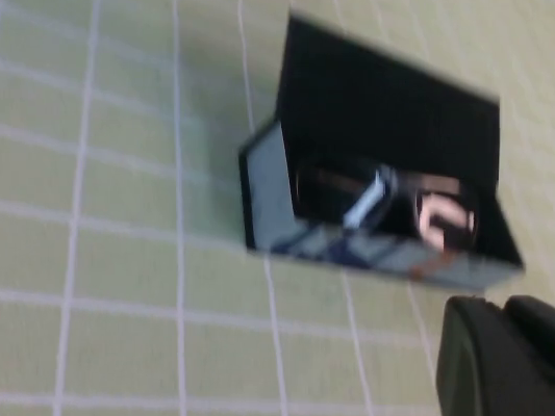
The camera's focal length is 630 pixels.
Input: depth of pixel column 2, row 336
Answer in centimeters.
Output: 22
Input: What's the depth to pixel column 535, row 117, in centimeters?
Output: 54
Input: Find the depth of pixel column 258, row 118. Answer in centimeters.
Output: 37
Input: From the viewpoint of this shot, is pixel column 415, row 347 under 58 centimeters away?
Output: yes
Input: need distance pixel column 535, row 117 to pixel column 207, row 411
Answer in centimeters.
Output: 41
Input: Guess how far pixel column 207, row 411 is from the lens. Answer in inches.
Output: 10
